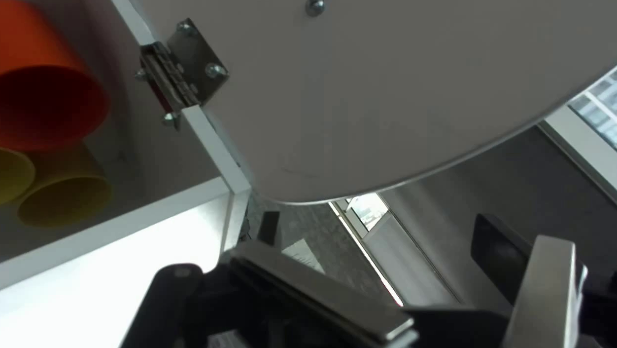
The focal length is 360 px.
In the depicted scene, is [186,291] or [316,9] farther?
[316,9]

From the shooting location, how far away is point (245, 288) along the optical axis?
10.2 centimetres

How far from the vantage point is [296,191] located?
150 mm

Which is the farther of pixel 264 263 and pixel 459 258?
pixel 459 258

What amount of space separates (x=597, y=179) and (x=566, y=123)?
272mm

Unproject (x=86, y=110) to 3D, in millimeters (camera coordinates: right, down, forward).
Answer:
(-161, -46, 263)

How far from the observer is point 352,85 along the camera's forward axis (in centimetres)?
14.0

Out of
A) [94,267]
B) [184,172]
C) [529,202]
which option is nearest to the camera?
[94,267]

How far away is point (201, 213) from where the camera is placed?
0.16m

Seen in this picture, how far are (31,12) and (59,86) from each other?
4.9 centimetres

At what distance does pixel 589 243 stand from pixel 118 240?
2009 mm

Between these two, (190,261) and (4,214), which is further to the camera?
(4,214)

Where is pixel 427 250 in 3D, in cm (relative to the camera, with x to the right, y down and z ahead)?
(87.3, 56.4, 265.8)

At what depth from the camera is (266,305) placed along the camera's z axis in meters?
0.10

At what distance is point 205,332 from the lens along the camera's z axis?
103 millimetres

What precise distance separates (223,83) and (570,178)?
1834 millimetres

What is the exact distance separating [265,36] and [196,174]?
82 millimetres

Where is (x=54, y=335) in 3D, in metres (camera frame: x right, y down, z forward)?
(-0.123, 0.078, 0.175)

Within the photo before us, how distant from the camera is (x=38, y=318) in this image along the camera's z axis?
0.15 meters

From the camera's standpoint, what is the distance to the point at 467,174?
208.6 centimetres

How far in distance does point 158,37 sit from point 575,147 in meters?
1.82

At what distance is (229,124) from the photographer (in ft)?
0.56

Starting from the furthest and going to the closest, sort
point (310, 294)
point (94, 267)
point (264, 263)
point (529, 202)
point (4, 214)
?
point (529, 202), point (4, 214), point (94, 267), point (264, 263), point (310, 294)
